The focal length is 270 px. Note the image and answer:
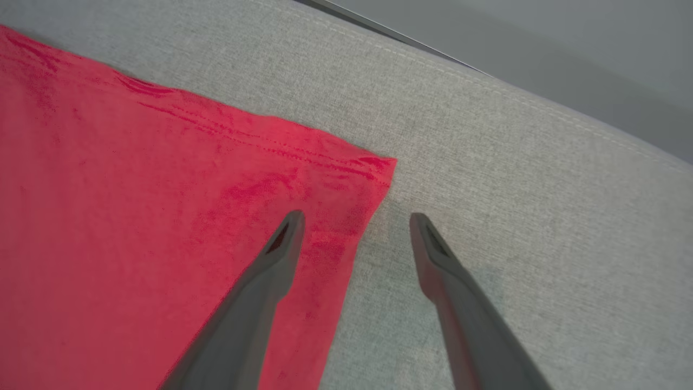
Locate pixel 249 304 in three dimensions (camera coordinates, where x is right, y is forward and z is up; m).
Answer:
(-0.023, 0.066, -0.027)

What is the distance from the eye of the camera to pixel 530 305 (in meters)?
0.15

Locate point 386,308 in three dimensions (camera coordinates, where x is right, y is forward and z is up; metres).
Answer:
(0.023, 0.145, -0.062)

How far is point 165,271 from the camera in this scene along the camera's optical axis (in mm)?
139

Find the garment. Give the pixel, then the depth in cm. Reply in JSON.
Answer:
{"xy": [135, 216], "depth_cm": 14.1}

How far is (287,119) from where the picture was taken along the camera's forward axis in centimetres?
15.0

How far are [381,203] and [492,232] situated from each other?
0.215ft

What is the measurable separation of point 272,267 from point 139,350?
0.385 feet

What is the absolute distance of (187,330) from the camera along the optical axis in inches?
5.32

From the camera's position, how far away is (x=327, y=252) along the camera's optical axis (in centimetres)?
14.6

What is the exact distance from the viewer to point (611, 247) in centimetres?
15.2

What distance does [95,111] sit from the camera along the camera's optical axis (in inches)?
5.72

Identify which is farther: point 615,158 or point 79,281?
point 615,158

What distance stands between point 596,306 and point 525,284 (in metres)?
0.05

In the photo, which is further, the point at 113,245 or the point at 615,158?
the point at 615,158

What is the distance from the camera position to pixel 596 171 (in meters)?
0.16

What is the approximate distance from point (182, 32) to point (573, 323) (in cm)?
28.6
